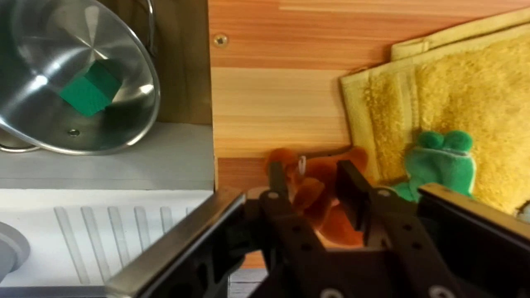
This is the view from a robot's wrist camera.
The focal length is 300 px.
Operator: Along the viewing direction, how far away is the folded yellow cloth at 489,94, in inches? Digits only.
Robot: 6.9
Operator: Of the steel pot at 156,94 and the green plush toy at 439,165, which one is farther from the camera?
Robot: steel pot
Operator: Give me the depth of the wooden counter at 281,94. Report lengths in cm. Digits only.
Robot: 17.9
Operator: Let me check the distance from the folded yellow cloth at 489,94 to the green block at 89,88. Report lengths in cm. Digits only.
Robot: 26.9
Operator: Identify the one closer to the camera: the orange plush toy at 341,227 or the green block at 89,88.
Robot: orange plush toy
